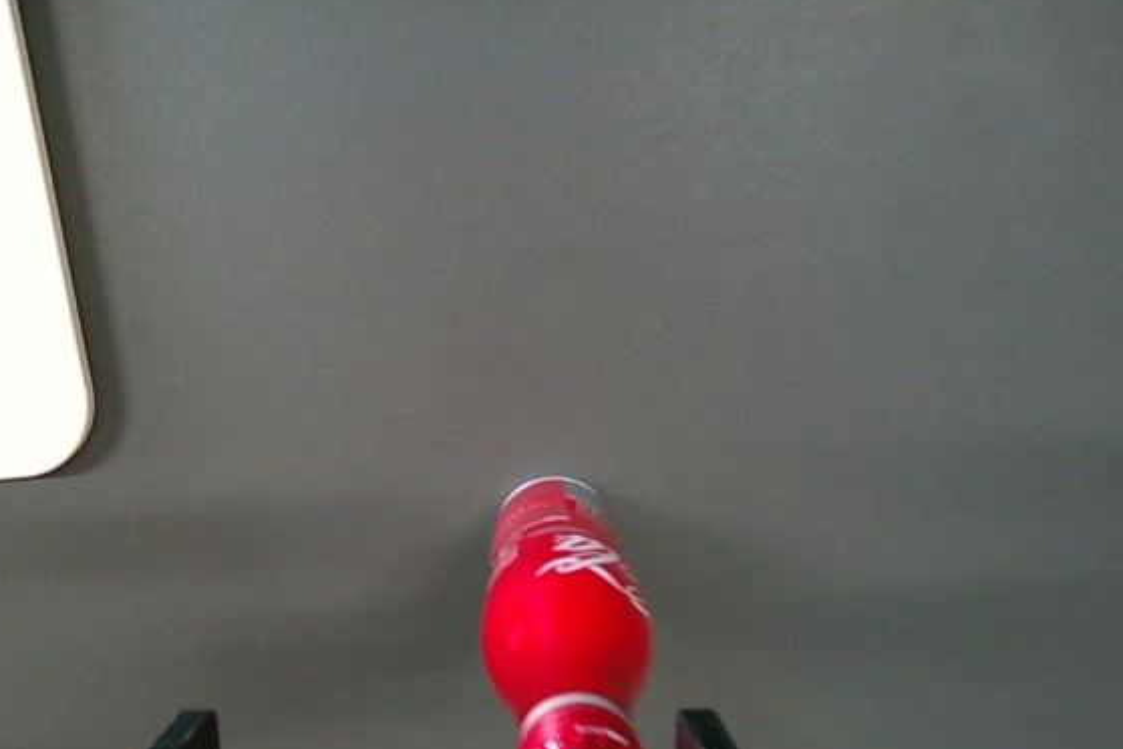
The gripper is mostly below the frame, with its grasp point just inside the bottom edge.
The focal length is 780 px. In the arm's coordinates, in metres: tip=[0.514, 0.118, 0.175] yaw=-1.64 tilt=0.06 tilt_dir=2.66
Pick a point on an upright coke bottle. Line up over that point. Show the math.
Upright coke bottle: pixel (566, 655)
Spot straight below the gripper: (477, 508)
Gap right in the picture ≈ 0.028 m
Gap up in the picture ≈ 0.000 m
Picture right, in the arm's axes = (cos(yaw), sin(yaw)) = (cos(-1.64), sin(-1.64)) = (-0.069, -0.998)
Picture up, in the arm's axes = (-sin(yaw), cos(yaw)) = (0.998, -0.069)
Move = gap right · picture right + gap up · picture up = 0.028 · (-0.069, -0.998) + 0.000 · (0.998, -0.069) = (-0.002, -0.028) m
Goal = tip + move = (0.514, 0.118) + (-0.002, -0.028) = (0.512, 0.090) m
Length of the move = √((-0.002)² + (-0.028)²) = 0.028 m
Lined up to begin with (within 0.02 m)? 0.028 ≥ 0.02, so no
